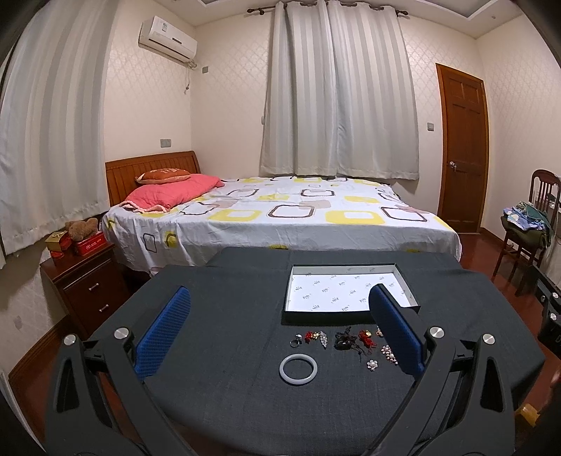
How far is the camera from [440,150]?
1.817 metres

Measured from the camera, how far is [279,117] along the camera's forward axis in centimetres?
201.7

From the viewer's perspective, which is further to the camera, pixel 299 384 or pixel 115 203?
pixel 115 203

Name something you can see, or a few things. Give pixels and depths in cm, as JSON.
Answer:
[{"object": "bed", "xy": [281, 218], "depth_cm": 98.3}, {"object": "shallow white-lined box", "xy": [345, 286], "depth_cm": 57.4}, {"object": "table", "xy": [224, 316], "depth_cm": 48.3}]

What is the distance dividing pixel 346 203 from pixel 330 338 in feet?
2.927

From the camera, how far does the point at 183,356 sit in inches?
13.95

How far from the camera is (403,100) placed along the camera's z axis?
5.534 ft

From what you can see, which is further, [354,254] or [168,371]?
[354,254]

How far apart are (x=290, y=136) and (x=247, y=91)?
74.1 cm

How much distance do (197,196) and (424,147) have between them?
231.0 cm

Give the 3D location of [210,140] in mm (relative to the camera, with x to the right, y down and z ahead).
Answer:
(-812, -1011, 2297)

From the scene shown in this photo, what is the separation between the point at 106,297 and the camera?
885 millimetres

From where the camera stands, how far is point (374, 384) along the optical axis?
278 millimetres

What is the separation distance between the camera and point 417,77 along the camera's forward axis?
5.204 feet

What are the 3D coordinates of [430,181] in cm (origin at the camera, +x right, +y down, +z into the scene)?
(168.8, -51.4, 196.3)

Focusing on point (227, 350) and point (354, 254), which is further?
point (354, 254)

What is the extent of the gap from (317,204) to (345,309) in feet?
2.525

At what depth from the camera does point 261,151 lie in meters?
2.243
